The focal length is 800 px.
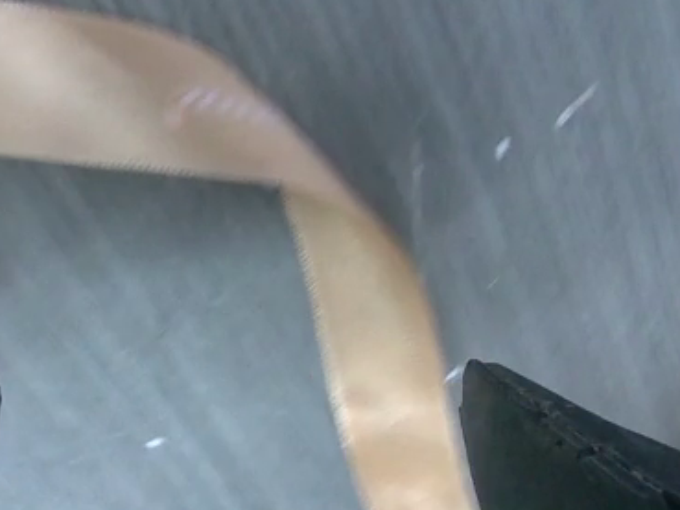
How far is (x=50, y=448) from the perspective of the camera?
0.568ft

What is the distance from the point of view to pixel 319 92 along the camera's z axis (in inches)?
6.28

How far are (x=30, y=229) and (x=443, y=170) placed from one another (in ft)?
0.284

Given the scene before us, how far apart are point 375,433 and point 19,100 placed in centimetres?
11.2

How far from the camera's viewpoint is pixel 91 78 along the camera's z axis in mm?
146

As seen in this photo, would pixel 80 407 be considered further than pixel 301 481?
No

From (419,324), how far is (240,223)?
0.163 feet

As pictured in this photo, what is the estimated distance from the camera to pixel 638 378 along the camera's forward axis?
8.29 inches

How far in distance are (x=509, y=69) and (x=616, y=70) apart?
2.4 cm

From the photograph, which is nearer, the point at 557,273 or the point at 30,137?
the point at 30,137

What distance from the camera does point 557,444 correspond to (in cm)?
10.9

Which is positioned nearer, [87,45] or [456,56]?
[87,45]

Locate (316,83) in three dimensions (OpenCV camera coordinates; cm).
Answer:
(-0.5, -3.4, 15.9)

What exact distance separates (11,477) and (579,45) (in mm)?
155

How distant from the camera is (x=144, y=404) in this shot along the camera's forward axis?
17.6 centimetres

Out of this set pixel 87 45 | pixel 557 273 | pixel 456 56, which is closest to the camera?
pixel 87 45

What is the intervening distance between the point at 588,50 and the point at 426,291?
0.198 ft

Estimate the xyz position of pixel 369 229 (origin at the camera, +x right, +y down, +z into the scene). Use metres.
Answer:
(0.006, -0.005, 0.174)

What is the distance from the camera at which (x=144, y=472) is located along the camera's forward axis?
0.599 ft

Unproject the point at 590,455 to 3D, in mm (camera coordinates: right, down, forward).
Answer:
(31, 25, 102)

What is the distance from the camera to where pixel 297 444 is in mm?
191

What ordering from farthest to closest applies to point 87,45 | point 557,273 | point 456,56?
point 557,273 > point 456,56 > point 87,45

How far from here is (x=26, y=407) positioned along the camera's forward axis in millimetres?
168
